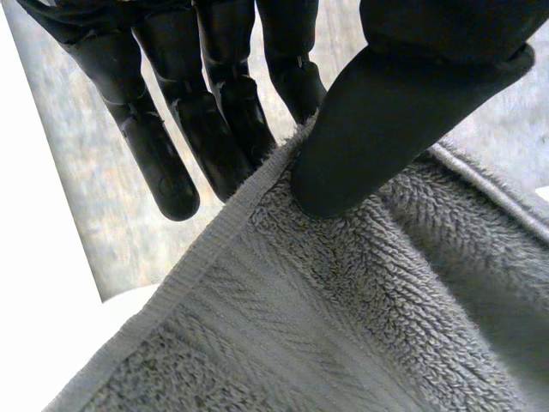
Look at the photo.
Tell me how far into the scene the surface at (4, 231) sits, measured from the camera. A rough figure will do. 18 in
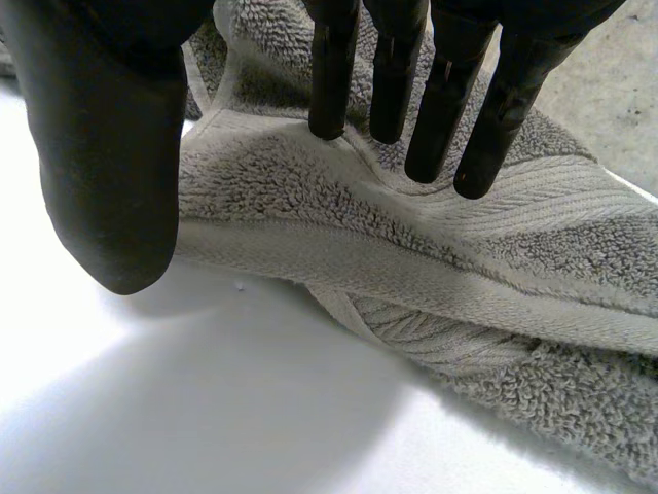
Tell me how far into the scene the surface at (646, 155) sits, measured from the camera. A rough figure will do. 21 in
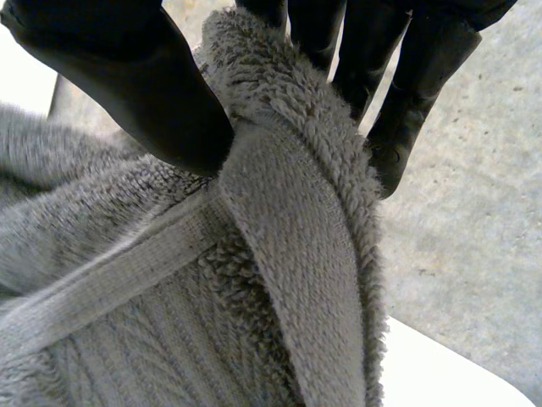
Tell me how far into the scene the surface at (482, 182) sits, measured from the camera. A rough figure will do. 22 in
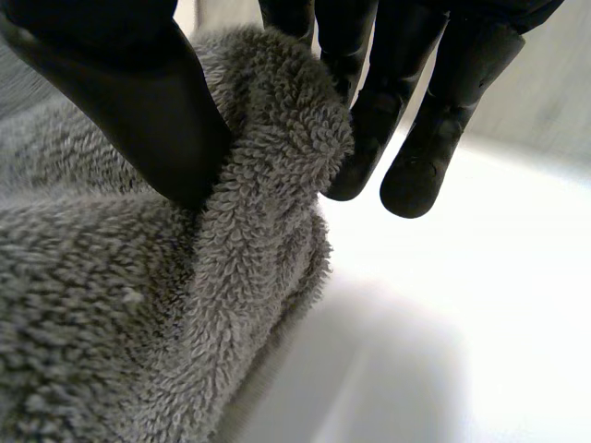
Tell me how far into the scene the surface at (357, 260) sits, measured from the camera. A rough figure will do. 12 in
